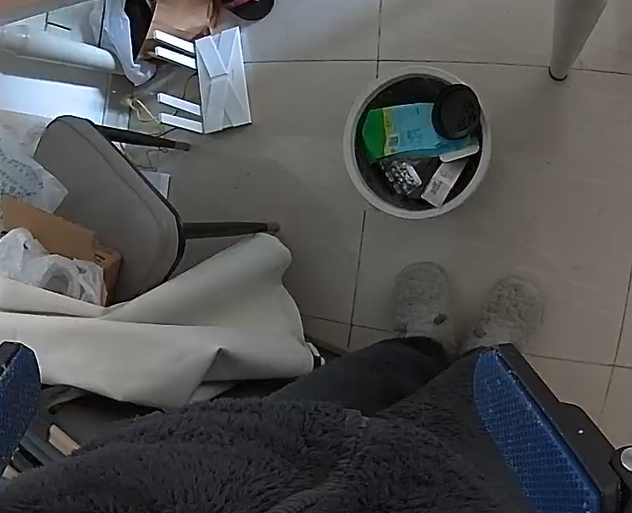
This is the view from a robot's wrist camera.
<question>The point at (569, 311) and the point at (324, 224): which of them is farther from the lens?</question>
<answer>the point at (324, 224)</answer>
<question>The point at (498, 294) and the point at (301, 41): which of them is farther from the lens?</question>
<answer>the point at (301, 41)</answer>
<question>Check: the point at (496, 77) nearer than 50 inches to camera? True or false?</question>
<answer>true</answer>
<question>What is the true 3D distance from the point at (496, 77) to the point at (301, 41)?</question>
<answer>roughly 18.6 inches</answer>
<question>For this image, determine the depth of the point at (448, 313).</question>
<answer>roughly 41.2 inches</answer>
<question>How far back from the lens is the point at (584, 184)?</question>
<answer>roughly 37.6 inches</answer>
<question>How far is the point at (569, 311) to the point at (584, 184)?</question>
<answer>roughly 10.0 inches</answer>
